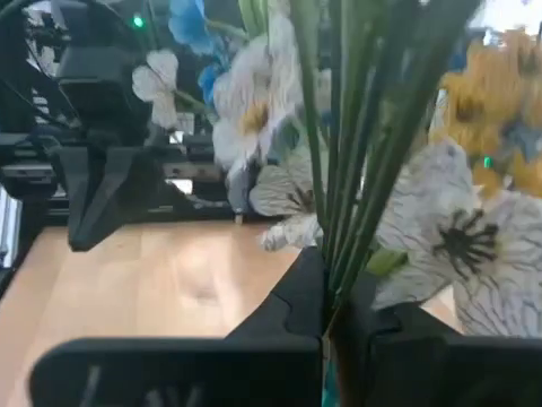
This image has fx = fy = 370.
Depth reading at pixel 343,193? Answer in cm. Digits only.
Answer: 8
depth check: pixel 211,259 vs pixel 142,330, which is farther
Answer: pixel 211,259
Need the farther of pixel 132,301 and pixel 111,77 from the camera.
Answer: pixel 132,301
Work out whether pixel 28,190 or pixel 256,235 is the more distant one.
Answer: pixel 256,235
